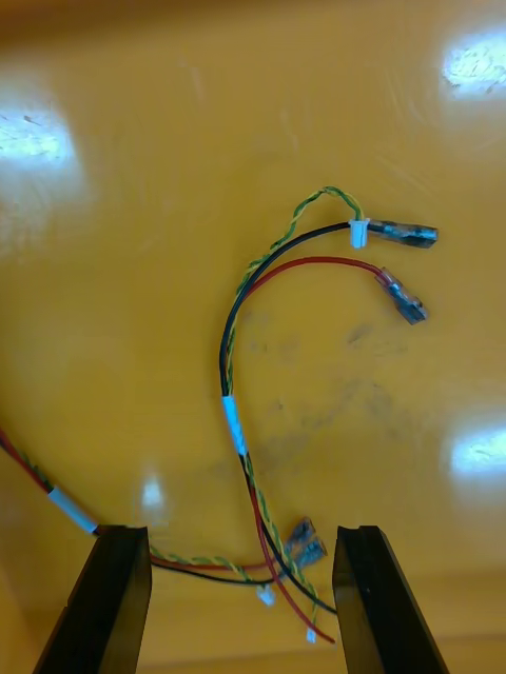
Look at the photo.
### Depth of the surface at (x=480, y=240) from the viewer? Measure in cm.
13.3 centimetres

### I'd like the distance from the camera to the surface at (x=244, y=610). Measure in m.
0.184 metres

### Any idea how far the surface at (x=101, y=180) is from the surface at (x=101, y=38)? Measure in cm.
3.8 centimetres

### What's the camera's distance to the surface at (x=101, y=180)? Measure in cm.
12.8 centimetres

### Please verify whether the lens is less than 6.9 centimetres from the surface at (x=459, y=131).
nope

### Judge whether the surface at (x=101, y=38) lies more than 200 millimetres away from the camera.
nope

